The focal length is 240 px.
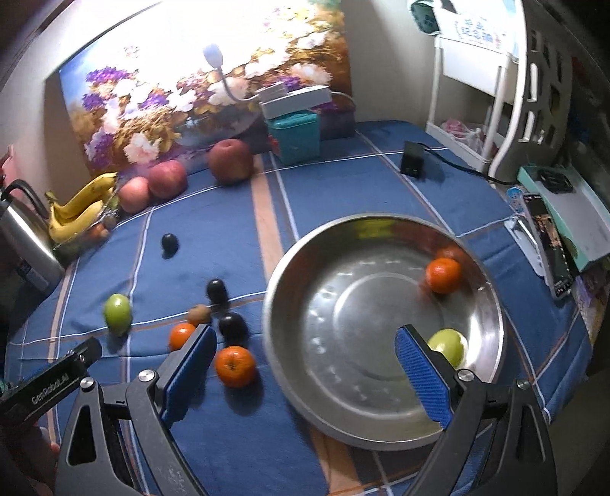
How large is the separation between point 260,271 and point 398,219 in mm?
165

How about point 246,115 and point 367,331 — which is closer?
point 367,331

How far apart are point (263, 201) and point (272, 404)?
0.261 m

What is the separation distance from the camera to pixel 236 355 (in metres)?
0.178

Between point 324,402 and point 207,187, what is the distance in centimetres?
36.5

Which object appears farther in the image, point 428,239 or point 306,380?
point 428,239

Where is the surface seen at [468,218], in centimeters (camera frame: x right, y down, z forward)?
(24.5, -6.6, 28.0)

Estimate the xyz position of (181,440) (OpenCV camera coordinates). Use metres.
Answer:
(-0.115, 0.168, 0.149)

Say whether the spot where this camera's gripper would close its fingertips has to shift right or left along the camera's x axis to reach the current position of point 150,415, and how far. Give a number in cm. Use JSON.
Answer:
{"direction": "left", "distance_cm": 4.7}

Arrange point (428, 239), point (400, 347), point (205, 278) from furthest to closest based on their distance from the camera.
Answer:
point (205, 278), point (428, 239), point (400, 347)

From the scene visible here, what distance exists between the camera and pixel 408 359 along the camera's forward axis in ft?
0.307

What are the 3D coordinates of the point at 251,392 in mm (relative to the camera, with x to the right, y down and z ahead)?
(-46, 115, 181)

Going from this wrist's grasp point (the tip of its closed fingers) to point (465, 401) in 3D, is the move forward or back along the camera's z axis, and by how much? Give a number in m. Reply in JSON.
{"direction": "back", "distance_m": 0.077}

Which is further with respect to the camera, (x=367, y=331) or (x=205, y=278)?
(x=205, y=278)

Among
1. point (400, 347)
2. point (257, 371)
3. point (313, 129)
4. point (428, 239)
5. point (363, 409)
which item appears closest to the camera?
point (400, 347)

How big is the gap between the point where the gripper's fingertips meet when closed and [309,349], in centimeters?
8.4

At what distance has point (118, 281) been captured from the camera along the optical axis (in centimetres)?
26.7

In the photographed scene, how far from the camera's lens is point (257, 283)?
0.812 ft

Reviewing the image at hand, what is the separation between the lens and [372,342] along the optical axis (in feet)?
0.657

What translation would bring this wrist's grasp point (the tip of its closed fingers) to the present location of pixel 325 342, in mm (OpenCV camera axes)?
(18, 37, 76)

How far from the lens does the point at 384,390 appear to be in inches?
6.76

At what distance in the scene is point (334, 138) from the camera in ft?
1.425

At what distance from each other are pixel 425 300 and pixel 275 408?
0.589 ft

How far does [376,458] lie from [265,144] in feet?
1.642

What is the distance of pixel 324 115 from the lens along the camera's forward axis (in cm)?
39.7

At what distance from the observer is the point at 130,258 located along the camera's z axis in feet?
0.954

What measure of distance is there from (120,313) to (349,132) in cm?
50.9
